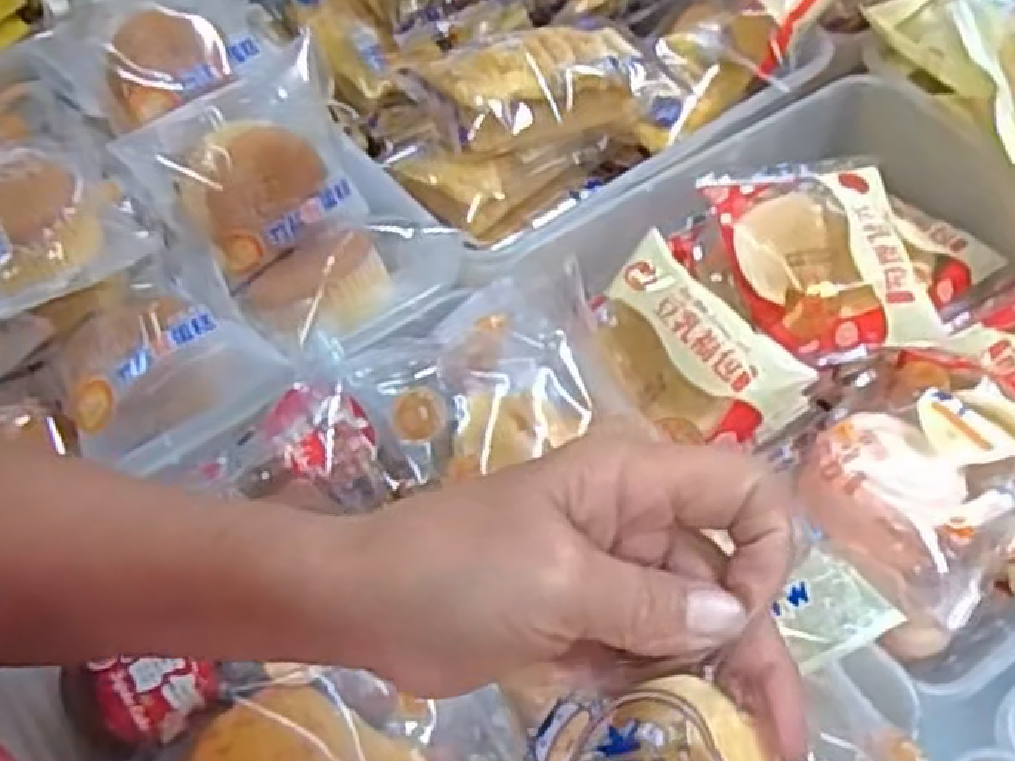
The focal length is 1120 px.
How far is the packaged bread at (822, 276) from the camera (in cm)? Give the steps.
Edges: (703, 181), (942, 331)
Actual size ~ 13.8 cm
Size in pixels = sqrt((942 - 703)**2 + (331 - 181)**2) = 282 px
Distance from the camera = focal length * actual size / size in pixels = 1120 * 13.8 / 282 = 54.8 cm
